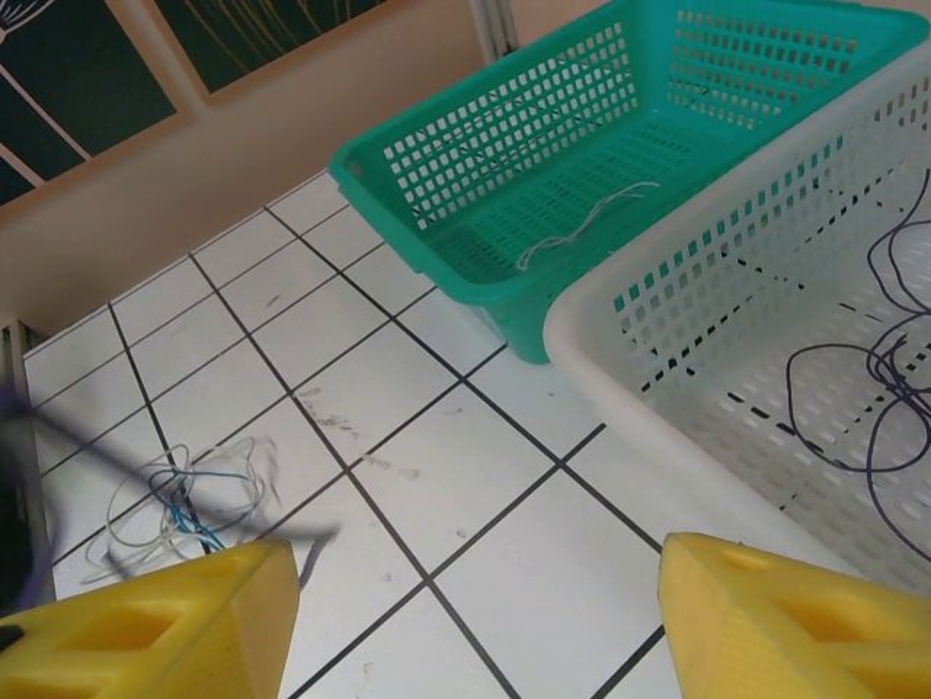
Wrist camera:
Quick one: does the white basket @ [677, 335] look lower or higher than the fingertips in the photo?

higher

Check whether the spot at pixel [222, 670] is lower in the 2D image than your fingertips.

yes

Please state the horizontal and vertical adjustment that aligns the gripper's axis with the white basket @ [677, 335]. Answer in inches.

4.6 inches right and 2.4 inches down

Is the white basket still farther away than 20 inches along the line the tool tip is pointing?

no

